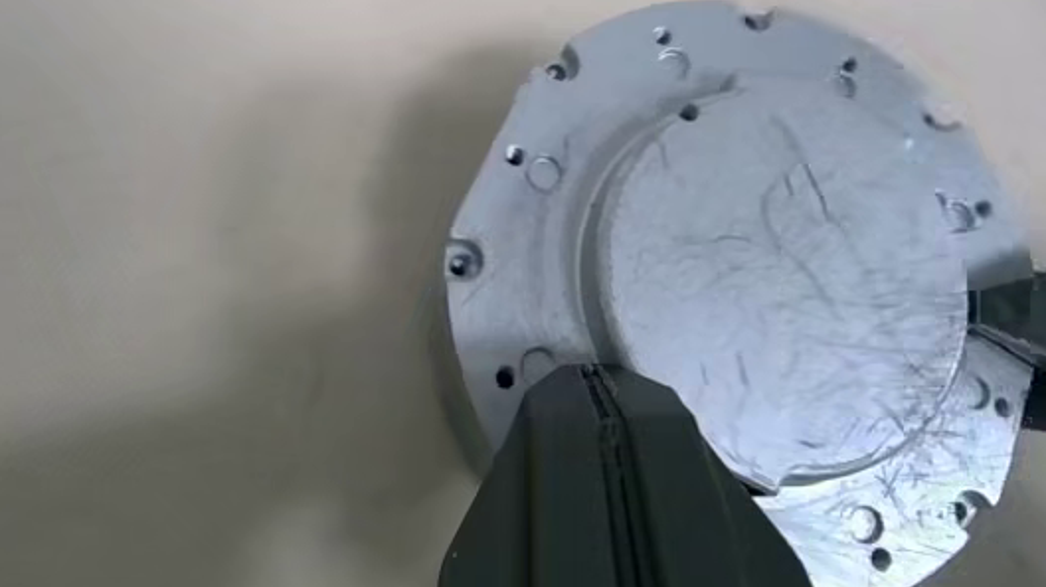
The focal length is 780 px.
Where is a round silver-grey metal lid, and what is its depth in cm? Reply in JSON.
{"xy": [724, 204], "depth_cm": 11.2}
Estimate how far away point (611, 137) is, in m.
0.117
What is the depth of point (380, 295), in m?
0.128
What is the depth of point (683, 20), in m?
0.128
